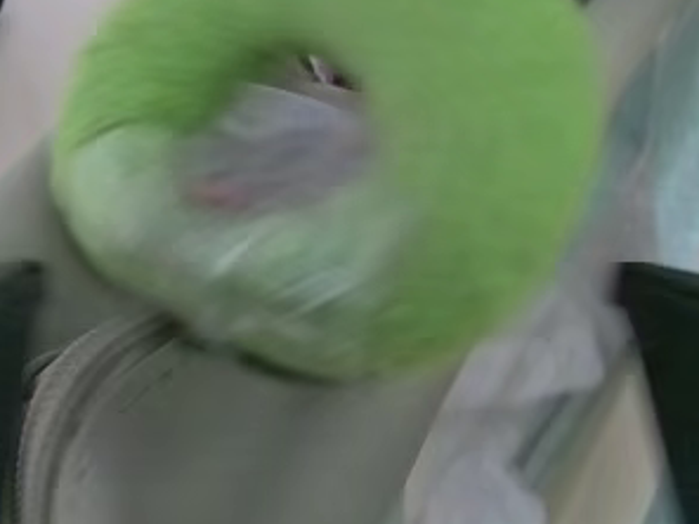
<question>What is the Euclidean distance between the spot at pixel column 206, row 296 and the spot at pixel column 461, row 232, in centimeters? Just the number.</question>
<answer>2.7</answer>
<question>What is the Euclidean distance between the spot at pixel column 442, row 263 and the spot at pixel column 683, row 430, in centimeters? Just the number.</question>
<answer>2.6</answer>
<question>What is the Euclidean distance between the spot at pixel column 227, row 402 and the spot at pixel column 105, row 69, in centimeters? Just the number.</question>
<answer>4.1</answer>
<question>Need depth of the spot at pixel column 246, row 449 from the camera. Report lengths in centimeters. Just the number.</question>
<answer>9.7</answer>
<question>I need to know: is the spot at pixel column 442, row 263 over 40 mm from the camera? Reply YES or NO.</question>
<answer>YES</answer>
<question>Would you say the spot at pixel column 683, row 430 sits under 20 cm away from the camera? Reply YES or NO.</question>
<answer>YES</answer>
